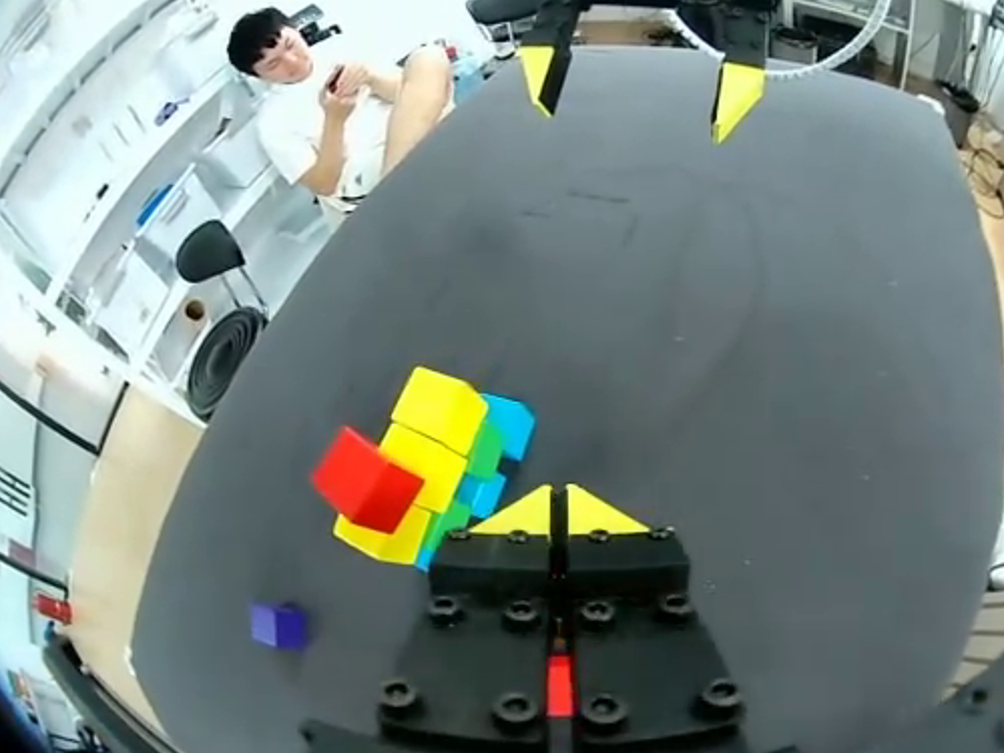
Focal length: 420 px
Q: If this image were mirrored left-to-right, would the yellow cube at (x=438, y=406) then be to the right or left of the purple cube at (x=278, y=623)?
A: left
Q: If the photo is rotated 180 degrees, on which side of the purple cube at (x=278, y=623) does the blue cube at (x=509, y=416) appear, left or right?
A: left
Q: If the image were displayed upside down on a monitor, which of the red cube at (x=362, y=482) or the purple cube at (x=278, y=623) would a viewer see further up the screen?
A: the purple cube
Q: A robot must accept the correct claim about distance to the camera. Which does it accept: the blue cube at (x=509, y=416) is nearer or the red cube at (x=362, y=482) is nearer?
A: the red cube is nearer
